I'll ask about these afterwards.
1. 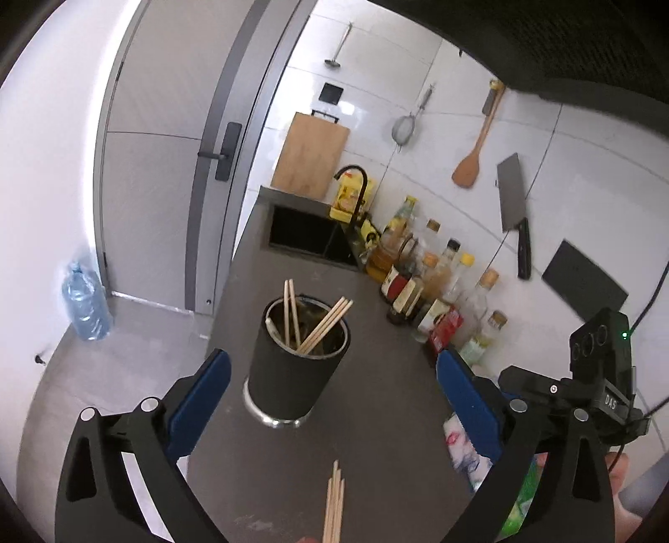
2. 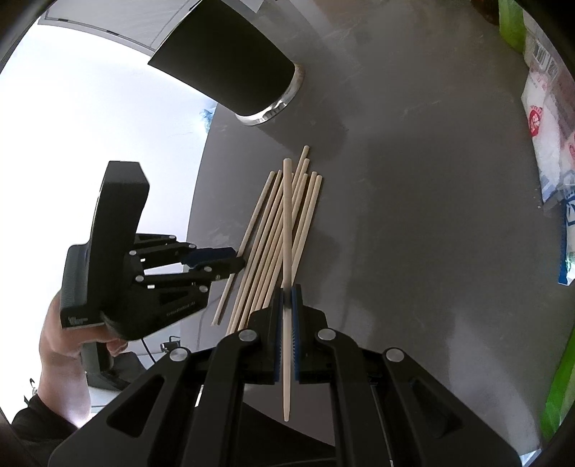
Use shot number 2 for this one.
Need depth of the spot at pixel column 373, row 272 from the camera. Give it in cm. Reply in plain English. Maybe 15.6 cm.
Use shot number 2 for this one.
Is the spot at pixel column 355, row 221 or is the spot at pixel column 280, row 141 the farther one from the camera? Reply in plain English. The spot at pixel column 280, row 141 is more distant.
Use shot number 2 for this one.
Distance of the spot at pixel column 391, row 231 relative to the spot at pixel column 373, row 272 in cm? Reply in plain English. It's about 3.3 cm.
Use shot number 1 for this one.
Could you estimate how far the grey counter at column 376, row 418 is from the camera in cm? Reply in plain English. About 39.7 cm from the camera.
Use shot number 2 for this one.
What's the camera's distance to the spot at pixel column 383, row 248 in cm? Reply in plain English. Around 15.4 cm.
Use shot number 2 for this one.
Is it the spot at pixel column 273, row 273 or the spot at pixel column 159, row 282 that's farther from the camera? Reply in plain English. The spot at pixel column 273, row 273 lies farther out.
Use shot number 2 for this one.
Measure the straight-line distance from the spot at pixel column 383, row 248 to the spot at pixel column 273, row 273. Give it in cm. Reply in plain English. roughly 10.3 cm
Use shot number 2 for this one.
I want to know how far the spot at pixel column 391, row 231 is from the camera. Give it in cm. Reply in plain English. About 15.2 cm.
